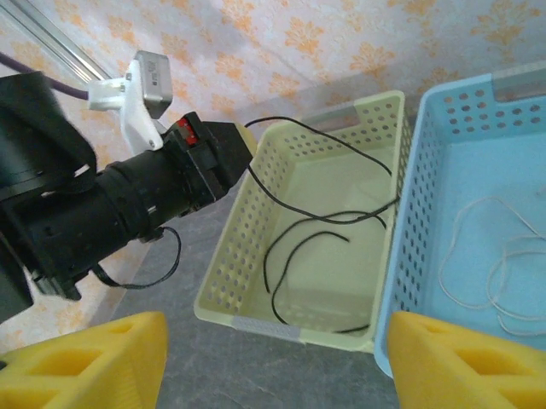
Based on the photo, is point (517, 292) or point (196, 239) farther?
point (196, 239)

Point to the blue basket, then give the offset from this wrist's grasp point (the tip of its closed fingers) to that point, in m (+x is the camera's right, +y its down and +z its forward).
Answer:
[409,213], offset (0.122, -0.024, 0.212)

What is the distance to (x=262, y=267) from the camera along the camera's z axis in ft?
1.501

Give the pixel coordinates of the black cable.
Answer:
[324,219]

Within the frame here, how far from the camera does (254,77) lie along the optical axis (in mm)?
527

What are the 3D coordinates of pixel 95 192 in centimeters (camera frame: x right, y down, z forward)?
(-11.7, -0.6, 21.6)

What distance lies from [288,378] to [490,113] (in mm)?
355

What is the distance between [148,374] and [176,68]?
0.578 m

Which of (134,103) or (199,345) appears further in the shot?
(199,345)

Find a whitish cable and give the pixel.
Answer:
[503,273]

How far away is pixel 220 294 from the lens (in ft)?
1.303

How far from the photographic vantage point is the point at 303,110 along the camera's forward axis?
550mm

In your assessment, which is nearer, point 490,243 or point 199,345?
point 490,243

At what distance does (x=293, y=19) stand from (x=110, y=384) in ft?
1.471

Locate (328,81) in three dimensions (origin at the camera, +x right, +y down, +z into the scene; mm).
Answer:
(76, -174, 482)

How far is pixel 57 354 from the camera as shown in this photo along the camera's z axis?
70 millimetres

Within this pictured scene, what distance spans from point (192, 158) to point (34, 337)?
55.5 cm

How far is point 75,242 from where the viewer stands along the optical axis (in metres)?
0.202

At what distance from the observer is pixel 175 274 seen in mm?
562

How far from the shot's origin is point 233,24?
1.498ft
